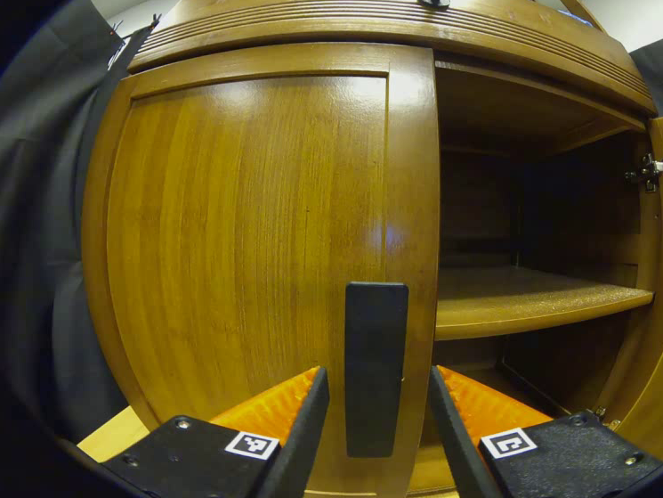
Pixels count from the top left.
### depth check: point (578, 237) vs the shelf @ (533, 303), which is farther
Point (578, 237)

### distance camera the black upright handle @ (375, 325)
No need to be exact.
14 cm

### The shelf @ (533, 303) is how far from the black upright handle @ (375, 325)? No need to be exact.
18 cm

